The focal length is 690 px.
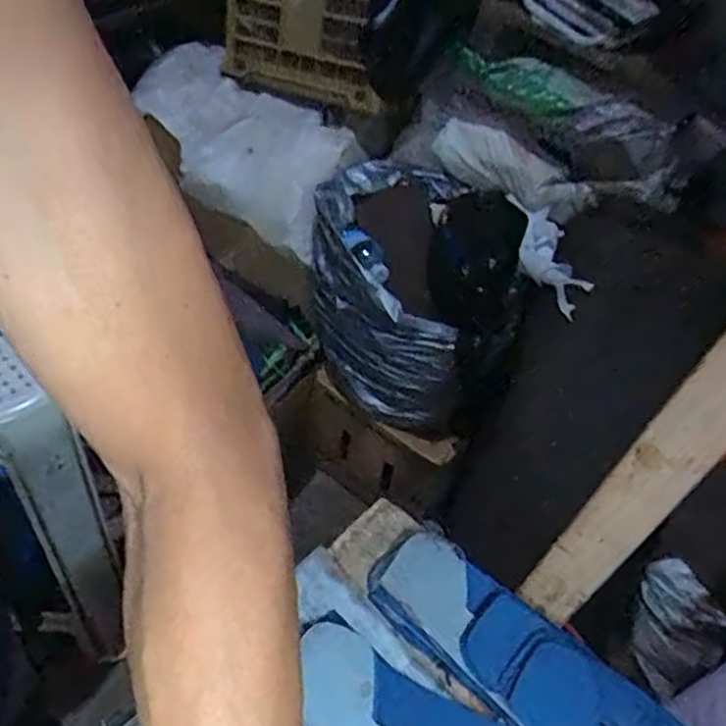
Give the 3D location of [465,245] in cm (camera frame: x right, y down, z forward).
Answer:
(19.2, -22.0, 128.6)

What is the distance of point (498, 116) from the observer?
1319 millimetres

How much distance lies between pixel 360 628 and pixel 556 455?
34.18 inches

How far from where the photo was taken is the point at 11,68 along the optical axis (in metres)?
0.194

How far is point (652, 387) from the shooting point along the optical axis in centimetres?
108.2

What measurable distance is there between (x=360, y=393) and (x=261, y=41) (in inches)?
34.75

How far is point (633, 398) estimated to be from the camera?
1128 mm

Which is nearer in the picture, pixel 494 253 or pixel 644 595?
pixel 494 253

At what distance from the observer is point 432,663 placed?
1.520ft

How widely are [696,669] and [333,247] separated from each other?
107.3cm

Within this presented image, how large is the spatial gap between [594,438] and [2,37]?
3.821ft

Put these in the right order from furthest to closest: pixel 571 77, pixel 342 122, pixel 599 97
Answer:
pixel 342 122 → pixel 599 97 → pixel 571 77

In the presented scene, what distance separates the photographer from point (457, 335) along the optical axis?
1.268m

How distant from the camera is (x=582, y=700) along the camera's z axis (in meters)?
0.452

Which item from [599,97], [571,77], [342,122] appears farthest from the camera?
[342,122]

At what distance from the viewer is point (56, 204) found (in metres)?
0.212

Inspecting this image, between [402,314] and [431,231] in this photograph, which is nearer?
[402,314]

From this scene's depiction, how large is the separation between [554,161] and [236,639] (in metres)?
1.246

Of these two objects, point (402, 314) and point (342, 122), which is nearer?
point (402, 314)

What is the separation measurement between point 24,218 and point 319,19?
150.5cm

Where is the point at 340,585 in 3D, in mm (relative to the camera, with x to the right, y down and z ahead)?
(-16, 157, 484)

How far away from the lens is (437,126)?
1.405m

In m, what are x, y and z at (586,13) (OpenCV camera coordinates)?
(0.375, -0.588, 1.155)
